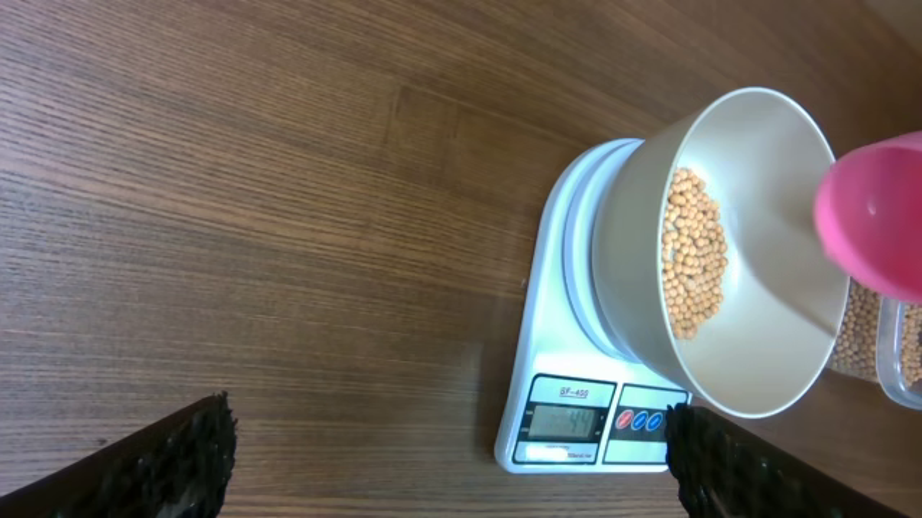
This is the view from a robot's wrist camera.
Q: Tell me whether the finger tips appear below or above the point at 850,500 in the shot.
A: Above.
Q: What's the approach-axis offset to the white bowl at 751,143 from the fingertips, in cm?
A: Roughly 20.4 cm.
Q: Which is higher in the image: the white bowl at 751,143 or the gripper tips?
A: The white bowl at 751,143.
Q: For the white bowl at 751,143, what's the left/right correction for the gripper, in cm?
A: Right: 17.0 cm.
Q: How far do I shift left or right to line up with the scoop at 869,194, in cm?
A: Right: 19.0 cm.
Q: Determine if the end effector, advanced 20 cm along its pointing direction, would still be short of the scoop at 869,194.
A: No.
